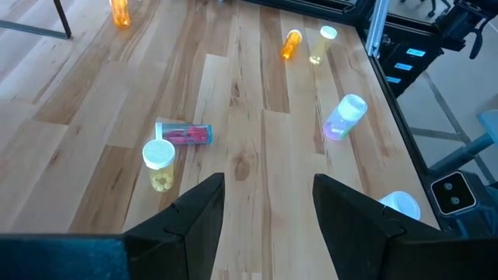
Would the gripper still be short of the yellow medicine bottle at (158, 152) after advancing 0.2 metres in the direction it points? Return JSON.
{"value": false}
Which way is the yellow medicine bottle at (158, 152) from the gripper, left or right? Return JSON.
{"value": "left"}
